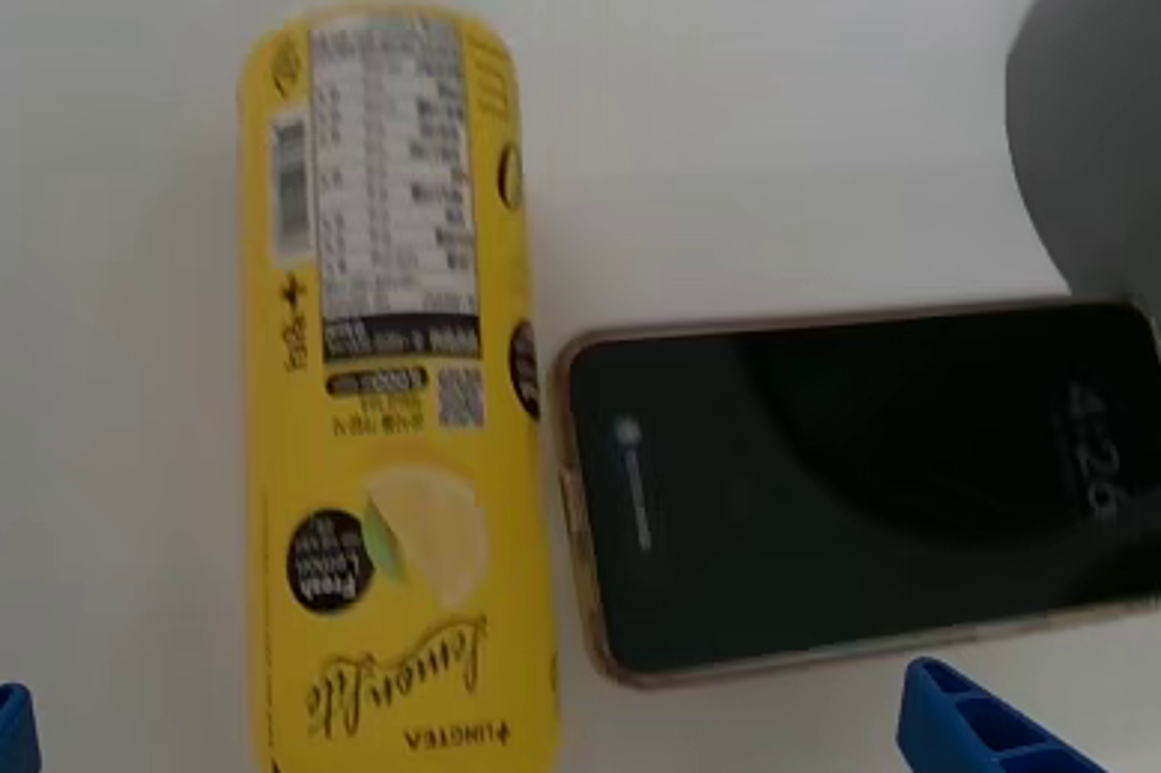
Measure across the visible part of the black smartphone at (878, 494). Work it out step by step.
Physical size: about 7.8 cm
Edge pixels: (854, 313), (900, 647)
Apparent size = sqrt((900 - 854)^2 + (647 - 313)^2) = 337 px
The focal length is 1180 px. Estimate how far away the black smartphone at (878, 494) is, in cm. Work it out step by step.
Distance from the camera = focal length * physical size / apparent size = 1180 * 7.8 / 337 = 27.3 cm
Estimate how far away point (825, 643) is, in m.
0.258
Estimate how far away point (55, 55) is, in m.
0.292
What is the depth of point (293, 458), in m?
0.225
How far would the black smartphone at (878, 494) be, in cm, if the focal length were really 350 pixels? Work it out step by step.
Distance from the camera = focal length * physical size / apparent size = 350 * 7.8 / 337 = 8.1 cm
